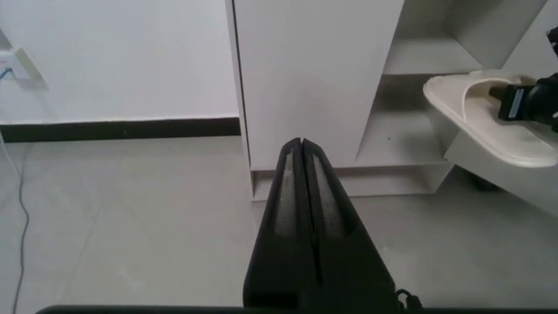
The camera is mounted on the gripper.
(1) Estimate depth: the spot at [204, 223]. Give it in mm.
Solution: 732 millimeters.
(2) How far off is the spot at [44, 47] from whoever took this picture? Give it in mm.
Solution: 685 millimeters.
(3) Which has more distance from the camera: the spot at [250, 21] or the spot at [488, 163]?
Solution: The spot at [488, 163].
